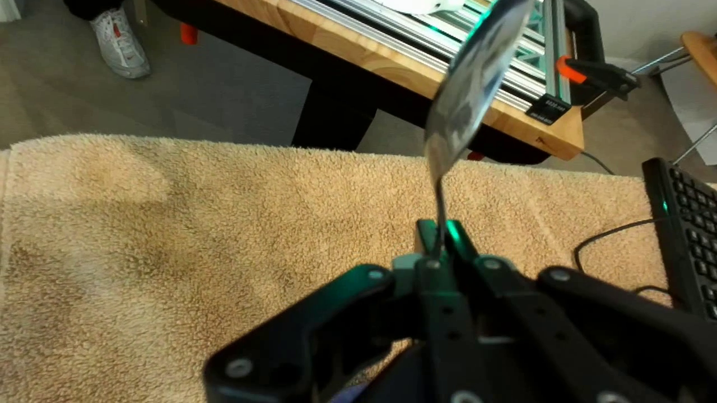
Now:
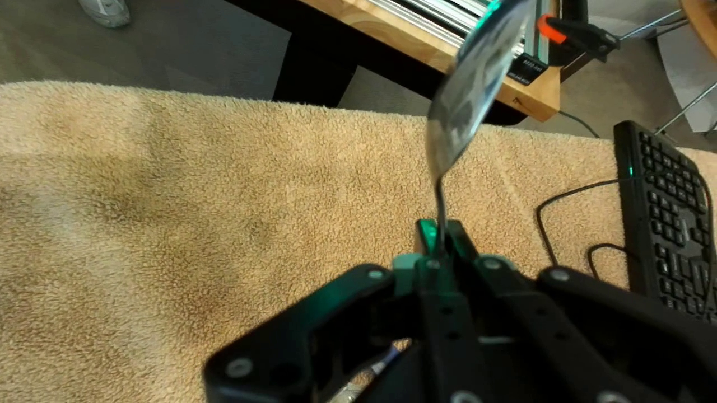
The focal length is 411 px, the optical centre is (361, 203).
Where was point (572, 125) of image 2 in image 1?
[583, 161]
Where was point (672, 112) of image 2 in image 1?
[683, 146]
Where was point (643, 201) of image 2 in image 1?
[683, 240]
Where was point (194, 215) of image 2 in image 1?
[226, 267]
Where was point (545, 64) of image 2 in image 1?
[568, 103]
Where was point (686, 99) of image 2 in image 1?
[696, 134]
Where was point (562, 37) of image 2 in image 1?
[582, 77]
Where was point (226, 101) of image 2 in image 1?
[257, 149]
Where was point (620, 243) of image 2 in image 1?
[663, 285]
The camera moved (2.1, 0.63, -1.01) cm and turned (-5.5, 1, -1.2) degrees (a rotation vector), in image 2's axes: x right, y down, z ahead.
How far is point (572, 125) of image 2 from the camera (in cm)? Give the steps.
Same point in image 1: (583, 161)
Lens distortion: small
Without the rotation = (583, 161) rotated by (5.5, -1, 1.2) degrees = (578, 126)
Disparity in x = 578 - 572 = 6 px, too small to triangulate
Depth: about 169.4 cm
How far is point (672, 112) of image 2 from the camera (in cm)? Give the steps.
Same point in image 1: (683, 146)
Lens distortion: small
Without the rotation = (683, 146) rotated by (5.5, -1, 1.2) degrees = (679, 113)
Disparity in x = 679 - 672 = 7 px, too small to triangulate
Depth: about 200.1 cm
